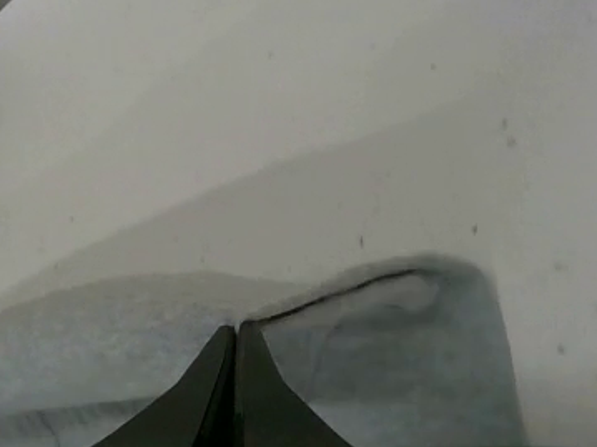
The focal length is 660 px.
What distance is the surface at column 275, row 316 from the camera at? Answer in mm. Around 314 millimeters.
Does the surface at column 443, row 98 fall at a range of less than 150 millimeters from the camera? No.
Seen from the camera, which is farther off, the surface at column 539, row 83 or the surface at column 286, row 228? The surface at column 286, row 228.
